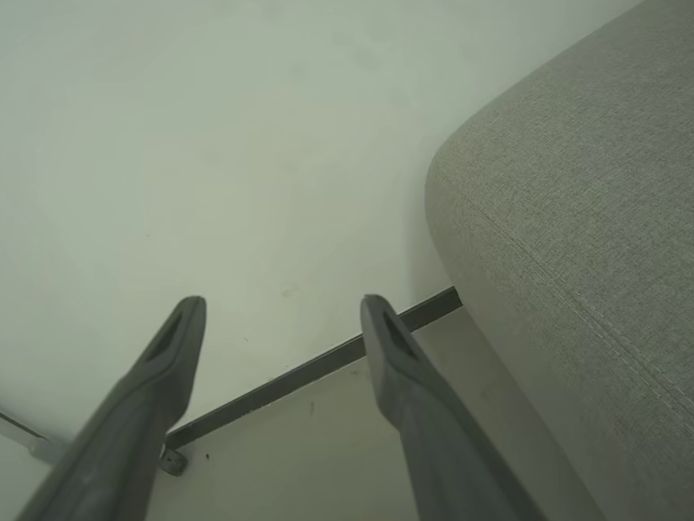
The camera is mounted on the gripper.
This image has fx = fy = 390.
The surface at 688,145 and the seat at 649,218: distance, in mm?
54
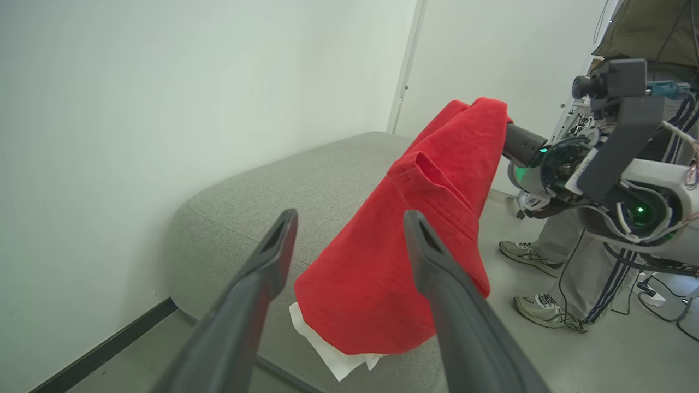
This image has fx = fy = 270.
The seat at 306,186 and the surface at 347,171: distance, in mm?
153
